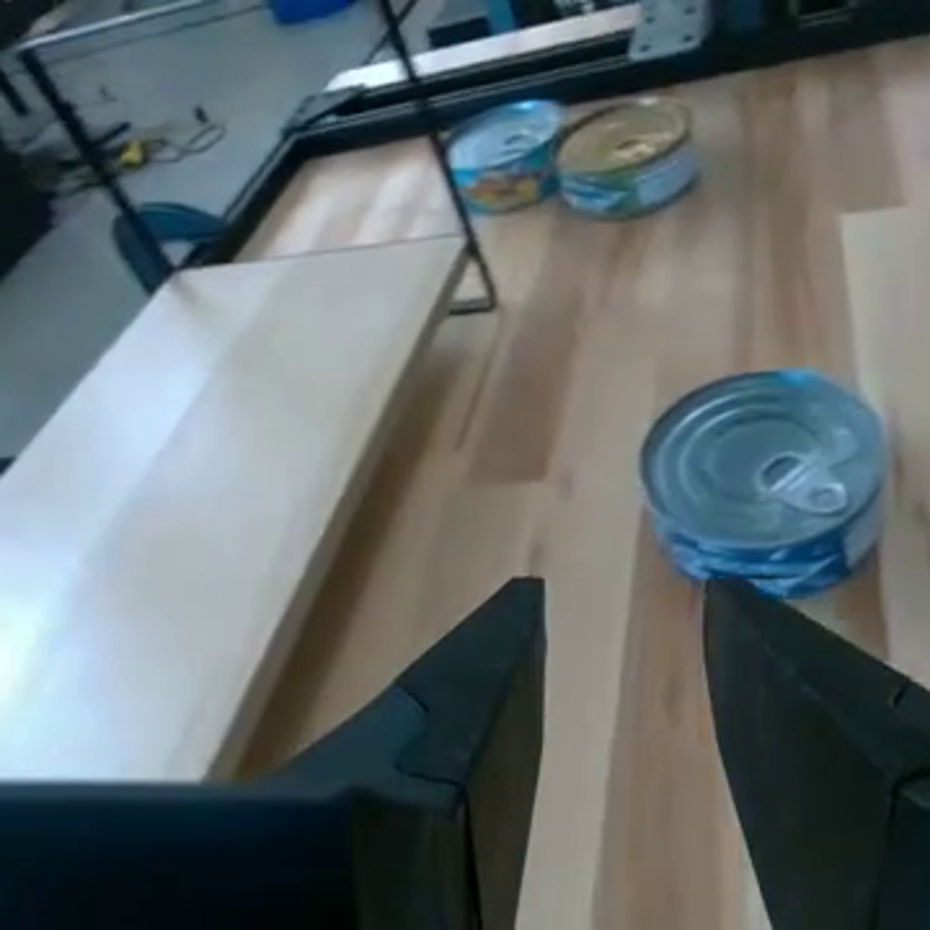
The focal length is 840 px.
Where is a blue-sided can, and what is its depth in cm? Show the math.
Location: (765, 479)
Edges: (641, 484), (882, 484)
Size in pixels = 882 - 641 = 241 px
Real size ≈ 8.1 cm
Distance = focal length * real size / size in pixels = 840 * 8.1 / 241 = 28.2 cm
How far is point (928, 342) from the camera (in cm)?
35.6
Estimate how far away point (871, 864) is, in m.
0.063
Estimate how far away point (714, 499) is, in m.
0.289
